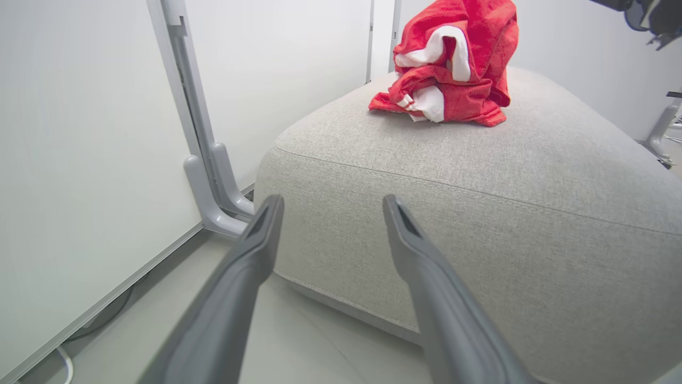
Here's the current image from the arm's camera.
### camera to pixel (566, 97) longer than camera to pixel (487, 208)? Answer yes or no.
yes

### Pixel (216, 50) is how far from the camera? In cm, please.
56.0 centimetres or so.

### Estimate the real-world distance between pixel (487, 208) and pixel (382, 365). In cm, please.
I get 33.7 centimetres.

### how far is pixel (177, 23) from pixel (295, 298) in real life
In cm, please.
Straight line: 58.4 centimetres.

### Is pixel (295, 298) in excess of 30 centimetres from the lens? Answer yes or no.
yes

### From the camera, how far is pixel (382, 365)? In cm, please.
42.9 centimetres or so.

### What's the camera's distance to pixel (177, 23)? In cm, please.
Maybe 47.2 centimetres.

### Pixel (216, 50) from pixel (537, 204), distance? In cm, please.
They're about 64.0 centimetres apart.

